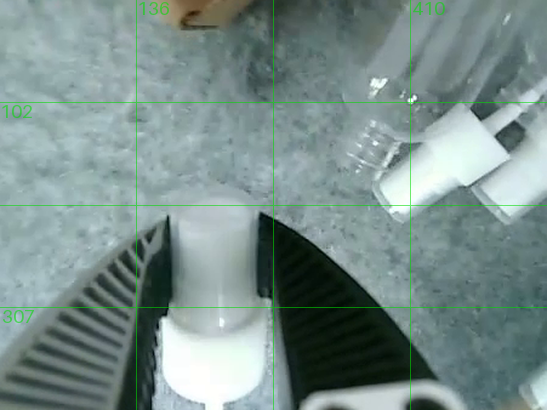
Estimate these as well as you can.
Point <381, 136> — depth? 18.9 centimetres
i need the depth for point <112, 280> 10.7 centimetres
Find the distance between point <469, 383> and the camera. 22.1 centimetres
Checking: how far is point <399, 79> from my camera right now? 18.3 centimetres
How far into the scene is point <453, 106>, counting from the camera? 18.3 centimetres
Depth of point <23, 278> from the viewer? 21.4 centimetres
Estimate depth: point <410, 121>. 18.7 centimetres
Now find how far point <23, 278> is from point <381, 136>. 14.6 centimetres
